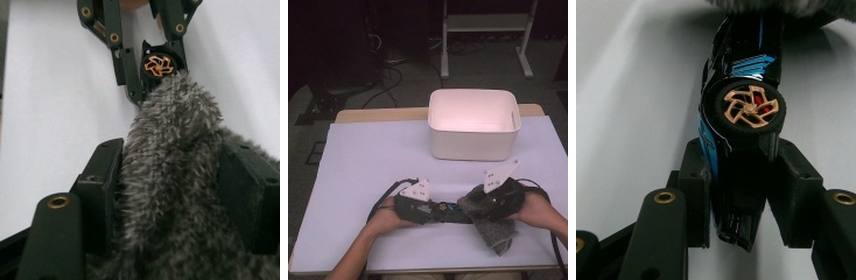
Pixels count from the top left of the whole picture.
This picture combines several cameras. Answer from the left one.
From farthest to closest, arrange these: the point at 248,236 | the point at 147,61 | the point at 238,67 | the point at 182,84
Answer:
the point at 238,67 > the point at 147,61 > the point at 182,84 > the point at 248,236

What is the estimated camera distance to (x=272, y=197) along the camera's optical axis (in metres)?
0.068

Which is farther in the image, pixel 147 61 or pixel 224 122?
pixel 224 122

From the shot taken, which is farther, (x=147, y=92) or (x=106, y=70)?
(x=106, y=70)

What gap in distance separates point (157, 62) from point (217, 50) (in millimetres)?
111

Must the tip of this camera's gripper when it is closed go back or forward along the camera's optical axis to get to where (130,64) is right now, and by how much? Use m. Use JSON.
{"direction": "forward", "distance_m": 0.051}

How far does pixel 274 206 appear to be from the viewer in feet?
0.224

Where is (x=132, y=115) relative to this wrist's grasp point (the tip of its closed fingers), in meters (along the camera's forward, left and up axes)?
(0.098, 0.018, 0.026)

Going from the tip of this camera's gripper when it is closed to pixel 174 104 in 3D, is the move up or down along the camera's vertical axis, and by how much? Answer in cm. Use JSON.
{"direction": "up", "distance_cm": 2.1}

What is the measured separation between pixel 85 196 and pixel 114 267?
0.023 meters

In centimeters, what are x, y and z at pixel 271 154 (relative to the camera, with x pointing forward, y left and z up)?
(19.1, -10.1, -1.1)

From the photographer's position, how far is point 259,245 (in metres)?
0.071

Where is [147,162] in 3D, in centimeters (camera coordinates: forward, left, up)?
(8.7, -0.3, -0.8)

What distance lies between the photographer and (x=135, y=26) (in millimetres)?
258

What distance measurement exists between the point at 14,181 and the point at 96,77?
0.360 feet

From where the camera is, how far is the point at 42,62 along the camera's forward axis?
0.240 metres

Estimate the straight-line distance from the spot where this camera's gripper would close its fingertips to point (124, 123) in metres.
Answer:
0.101

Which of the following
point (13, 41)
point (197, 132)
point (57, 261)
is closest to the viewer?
point (57, 261)

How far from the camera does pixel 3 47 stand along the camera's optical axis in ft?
3.930

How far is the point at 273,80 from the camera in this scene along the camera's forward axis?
8.73 inches

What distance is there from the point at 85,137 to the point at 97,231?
138 mm

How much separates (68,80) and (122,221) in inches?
7.05

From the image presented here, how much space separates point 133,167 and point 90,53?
18.7 centimetres

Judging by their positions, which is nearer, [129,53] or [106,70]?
[129,53]

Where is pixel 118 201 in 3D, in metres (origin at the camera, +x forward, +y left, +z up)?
(0.082, 0.007, -0.020)

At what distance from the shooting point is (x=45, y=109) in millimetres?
217

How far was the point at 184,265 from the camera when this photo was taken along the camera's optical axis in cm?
8.1
